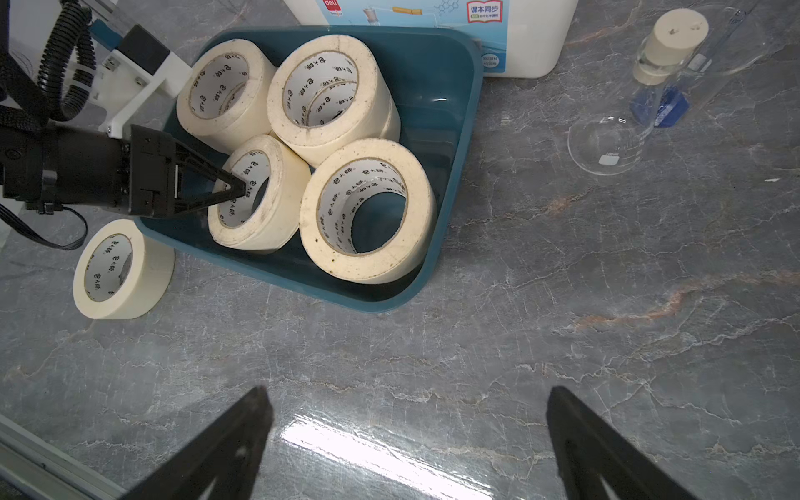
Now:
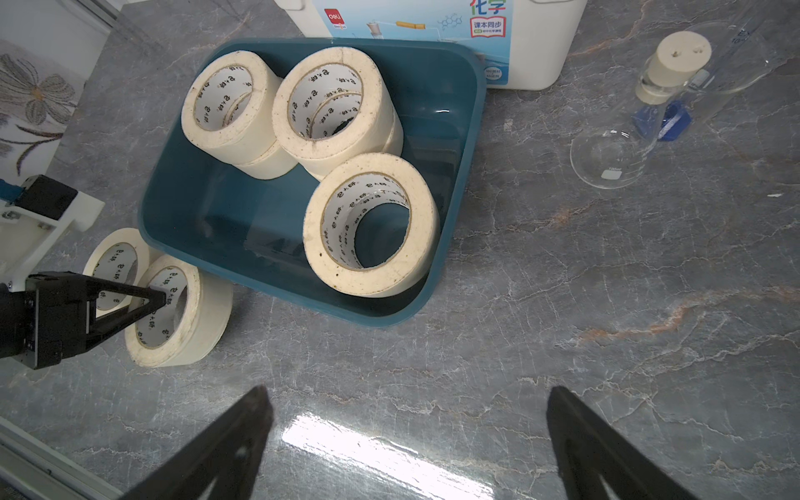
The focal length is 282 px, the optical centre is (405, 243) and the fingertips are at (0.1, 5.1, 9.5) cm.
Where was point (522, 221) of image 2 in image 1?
[520, 209]
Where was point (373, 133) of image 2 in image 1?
[368, 121]
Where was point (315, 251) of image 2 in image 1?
[310, 237]
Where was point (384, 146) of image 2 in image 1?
[380, 133]
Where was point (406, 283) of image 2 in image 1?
[403, 269]
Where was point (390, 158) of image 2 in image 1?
[387, 144]
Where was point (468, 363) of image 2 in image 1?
[466, 351]
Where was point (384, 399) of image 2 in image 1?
[381, 388]
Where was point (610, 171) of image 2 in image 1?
[607, 156]
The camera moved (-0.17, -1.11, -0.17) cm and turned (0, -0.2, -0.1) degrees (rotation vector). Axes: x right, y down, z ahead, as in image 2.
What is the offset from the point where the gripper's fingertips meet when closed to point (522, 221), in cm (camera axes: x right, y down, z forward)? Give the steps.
Match in image 1: (520, 209)
Lens distortion: small
With the camera's turn undone = (520, 209) rotated by (0, 0.2, 0.1) degrees = (521, 209)
Shift in y = 209 - 221 = -12 px
Pixels from centre = 209 - 243 = -34 px
Depth = (focal length · move down - pixels from centre · move ahead) / shift = (282 · (-1.11) - (-34) · (-0.17)) / (-12) = (-313.02 - 5.78) / (-12) = -318.8 / (-12) = 26.6 cm
Right of the camera ≈ 11.1 cm
Down from the camera ≈ -1.9 cm
From the fingertips = (right, down, depth) - fingertips = (11.1, -1.9, 26.6) - (0.1, 5.1, 9.5) = (11.0, -7.0, 17.1) cm
Would closing now pinch that exact spot? no
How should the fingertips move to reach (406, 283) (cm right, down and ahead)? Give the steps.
Match in image 1: (403, 269)
Lens distortion: small
With the camera's turn undone = (403, 269) rotated by (0, 0.2, 0.1) degrees = (404, 269)
Shift in y = 269 - 283 = -14 px
Pixels from centre = 269 - 243 = 26 px
Depth = (focal length · move down - pixels from centre · move ahead) / shift = (282 · (-1.11) - 26 · (-0.17)) / (-14) = (-313.02 - (-4.42)) / (-14) = -308.6 / (-14) = 22.0 cm
Right of the camera = (x - centre x) · depth / focal length = (406 - 405) · 22.0 / 282 = 0.1 cm
Down from the camera = (y - centre y) · depth / focal length = (283 - 243) · 22.0 / 282 = 3.1 cm
From the fingertips = (right, down, depth) - fingertips = (0.1, 3.1, 22.0) - (0.1, 5.1, 9.5) = (0.0, -2.0, 12.5) cm
Would closing now pinch that exact spot? no
